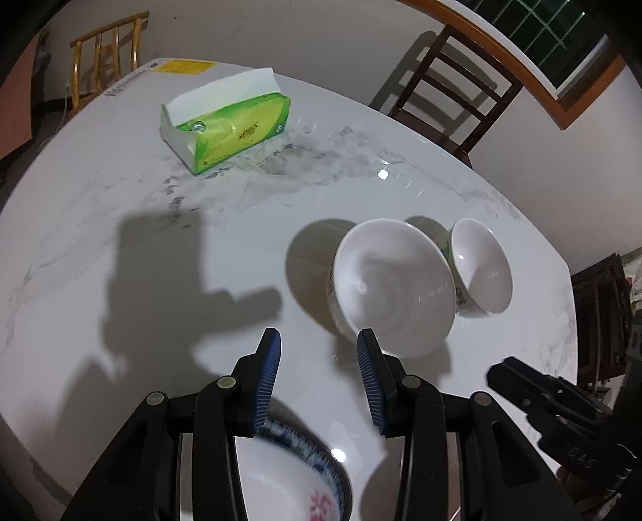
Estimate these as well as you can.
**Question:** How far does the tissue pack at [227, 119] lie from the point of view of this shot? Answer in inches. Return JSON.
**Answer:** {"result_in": 7.9}

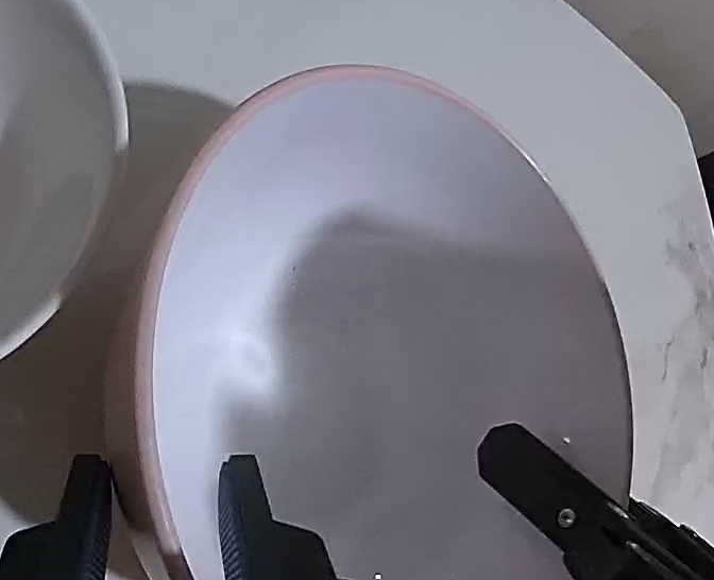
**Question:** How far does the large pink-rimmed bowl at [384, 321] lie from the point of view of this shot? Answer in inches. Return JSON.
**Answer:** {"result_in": 7.8}

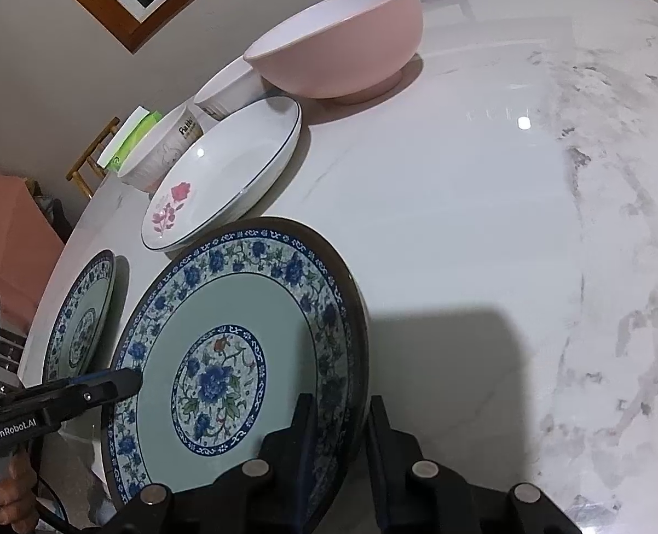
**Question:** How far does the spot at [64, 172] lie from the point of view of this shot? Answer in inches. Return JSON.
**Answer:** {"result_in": 64.7}

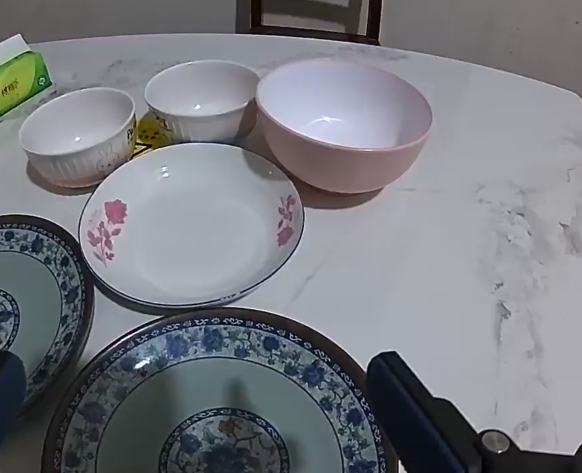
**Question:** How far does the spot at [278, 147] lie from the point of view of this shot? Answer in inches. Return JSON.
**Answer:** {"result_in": 12.5}

